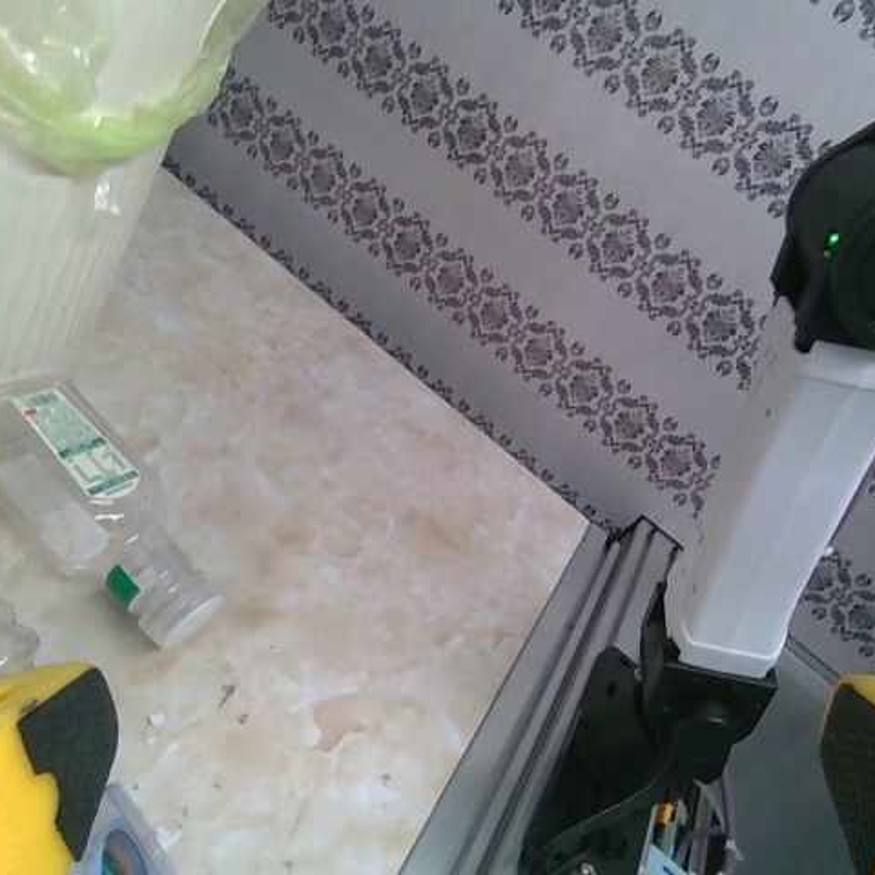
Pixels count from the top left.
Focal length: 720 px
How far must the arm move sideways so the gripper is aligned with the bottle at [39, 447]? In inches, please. Left by 8.7 in
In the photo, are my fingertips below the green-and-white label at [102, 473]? Yes
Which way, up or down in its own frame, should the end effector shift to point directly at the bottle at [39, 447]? Down
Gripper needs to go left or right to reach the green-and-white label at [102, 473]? Left
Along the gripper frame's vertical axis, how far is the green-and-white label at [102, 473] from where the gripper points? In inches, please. Down by 4.1 in
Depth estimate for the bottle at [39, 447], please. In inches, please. About 14.5 in
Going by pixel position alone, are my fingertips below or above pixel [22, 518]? Below
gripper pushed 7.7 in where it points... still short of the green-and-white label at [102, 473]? Yes
